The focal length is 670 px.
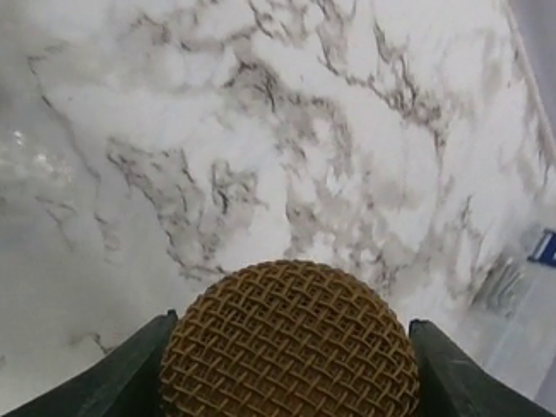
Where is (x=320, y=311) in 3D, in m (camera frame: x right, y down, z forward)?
(0.008, 0.018, 0.117)

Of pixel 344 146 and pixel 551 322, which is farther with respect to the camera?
pixel 551 322

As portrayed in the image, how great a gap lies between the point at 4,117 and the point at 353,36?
5.31 inches

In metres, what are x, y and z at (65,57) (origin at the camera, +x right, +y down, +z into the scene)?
(-0.051, -0.036, 0.167)

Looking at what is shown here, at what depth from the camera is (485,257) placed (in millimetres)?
446

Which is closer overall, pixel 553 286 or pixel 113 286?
pixel 113 286

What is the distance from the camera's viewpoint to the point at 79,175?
0.18 m

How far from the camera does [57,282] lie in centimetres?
18.7

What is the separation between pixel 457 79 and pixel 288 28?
5.25 inches

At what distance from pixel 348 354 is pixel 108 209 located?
10.2 cm

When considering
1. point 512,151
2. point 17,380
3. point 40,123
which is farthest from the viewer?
point 512,151

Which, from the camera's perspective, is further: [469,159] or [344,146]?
[469,159]

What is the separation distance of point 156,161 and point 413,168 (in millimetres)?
160

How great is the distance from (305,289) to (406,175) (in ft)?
0.69

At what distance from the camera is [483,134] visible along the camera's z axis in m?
0.37

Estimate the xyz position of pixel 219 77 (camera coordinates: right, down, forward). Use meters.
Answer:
(-0.017, -0.039, 0.207)

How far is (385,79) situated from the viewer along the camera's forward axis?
27.7cm

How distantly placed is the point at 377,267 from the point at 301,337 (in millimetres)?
220

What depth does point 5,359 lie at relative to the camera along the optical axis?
0.600 ft

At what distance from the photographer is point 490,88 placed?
359 millimetres

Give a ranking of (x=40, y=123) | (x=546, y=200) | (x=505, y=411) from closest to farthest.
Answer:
(x=505, y=411) < (x=40, y=123) < (x=546, y=200)

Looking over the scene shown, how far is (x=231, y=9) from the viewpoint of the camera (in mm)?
202

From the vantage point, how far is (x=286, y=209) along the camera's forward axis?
0.837 feet
